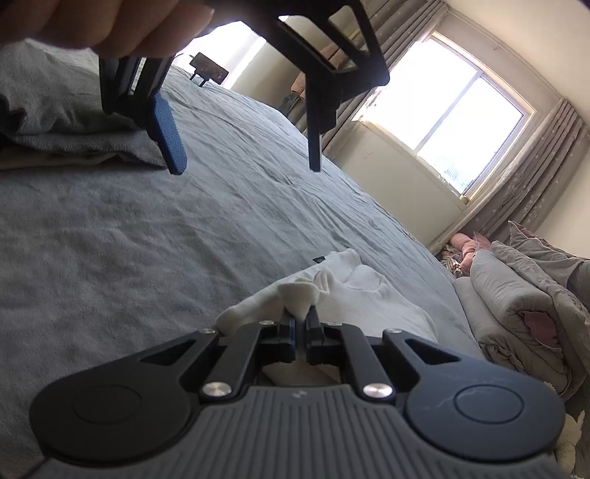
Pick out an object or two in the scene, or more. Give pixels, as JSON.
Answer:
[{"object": "window", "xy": [461, 125]}]

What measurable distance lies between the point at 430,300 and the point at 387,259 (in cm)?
14.7

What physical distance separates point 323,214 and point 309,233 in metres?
0.14

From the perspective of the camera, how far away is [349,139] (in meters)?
2.51

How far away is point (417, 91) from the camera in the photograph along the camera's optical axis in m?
2.23

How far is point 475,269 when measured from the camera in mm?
949

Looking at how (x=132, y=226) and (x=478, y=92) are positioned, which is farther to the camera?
(x=478, y=92)

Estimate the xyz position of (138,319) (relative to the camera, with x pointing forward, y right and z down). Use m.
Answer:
(0.121, -0.083, 0.039)

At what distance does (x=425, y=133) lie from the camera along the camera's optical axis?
91.14 inches

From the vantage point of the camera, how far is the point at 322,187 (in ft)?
2.48

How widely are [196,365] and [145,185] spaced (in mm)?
197

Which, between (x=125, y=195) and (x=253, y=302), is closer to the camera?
(x=253, y=302)

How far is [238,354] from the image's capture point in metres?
0.08

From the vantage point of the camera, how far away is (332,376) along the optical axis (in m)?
0.13

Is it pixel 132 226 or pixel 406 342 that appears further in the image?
pixel 132 226

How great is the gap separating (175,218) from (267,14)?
0.551 feet

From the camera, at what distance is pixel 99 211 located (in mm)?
153

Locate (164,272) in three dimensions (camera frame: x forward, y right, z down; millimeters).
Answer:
(160, -85, 18)
